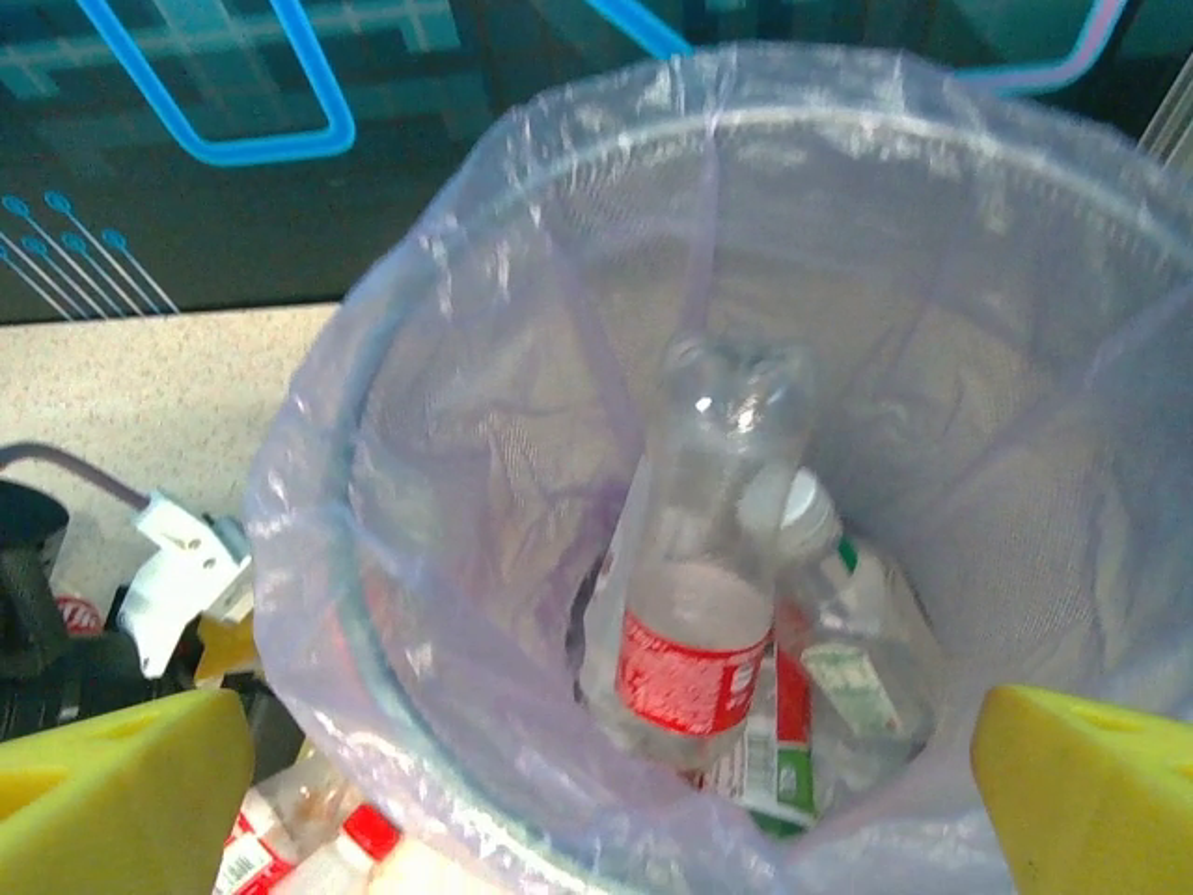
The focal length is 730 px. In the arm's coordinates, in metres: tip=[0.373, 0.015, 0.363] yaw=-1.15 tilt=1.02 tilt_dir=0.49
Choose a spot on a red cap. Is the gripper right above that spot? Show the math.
Red cap: at (362, 834)
Spot straight below the gripper: (657, 805)
Offset right in the picture ≈ -0.176 m
Offset up in the picture ≈ 0.013 m (as if seen from straight overhead; perspective puts the point's pixel below the landing spot)
Picture right, in the arm's axes = (cos(yaw), sin(yaw)) = (cos(-1.15), sin(-1.15)) = (0.408, -0.913)
Picture up, in the arm's axes = (-sin(yaw), cos(yaw)) = (0.913, 0.408)
Move = offset right × picture right + offset up × picture up = -0.176 × (0.408, -0.913) + 0.013 × (0.913, 0.408) = (-0.060, 0.166) m
New position = tip + move = (0.373, 0.015) + (-0.060, 0.166) = (0.313, 0.181) m
Distance to move = √((-0.060)² + 0.166²) = 0.177 m
Lined up (within 0.02 m)? 0.177 ≥ 0.02, so no
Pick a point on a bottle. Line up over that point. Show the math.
Bottle: at (850, 619)
Spot straight below the gripper: (657, 805)
Offset right in the picture ≈ 0.085 m
Offset up in the picture ≈ 0.094 m
Picture right, in the arm's axes = (cos(yaw), sin(yaw)) = (cos(-1.15), sin(-1.15)) = (0.408, -0.913)
Picture up, in the arm's axes = (-sin(yaw), cos(yaw)) = (0.913, 0.408)
Move = offset right × picture right + offset up × picture up = 0.085 × (0.408, -0.913) + 0.094 × (0.913, 0.408) = (0.121, -0.039) m
New position = tip + move = (0.373, 0.015) + (0.121, -0.039) = (0.494, -0.024) m
Distance to move = √(0.121² + (-0.039)²) = 0.127 m
Lined up before moving (within 0.02 m)? 0.127 ≥ 0.02, so no
